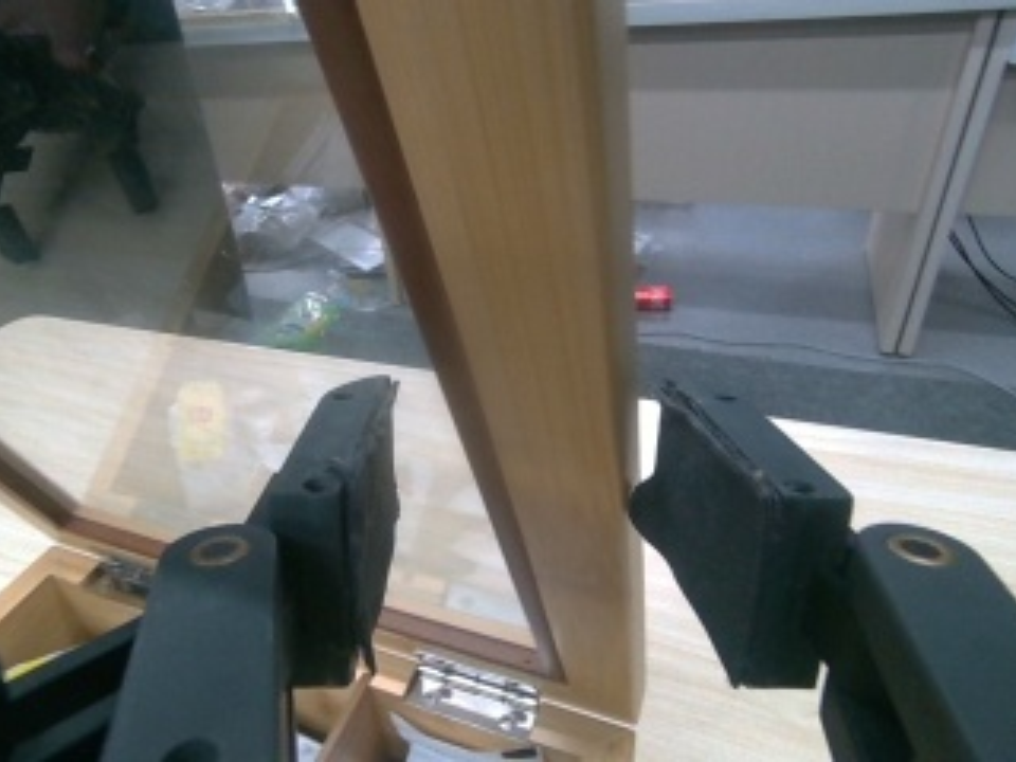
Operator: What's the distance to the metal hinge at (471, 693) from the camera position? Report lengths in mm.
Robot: 203
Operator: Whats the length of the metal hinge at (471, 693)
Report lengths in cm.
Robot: 3.8
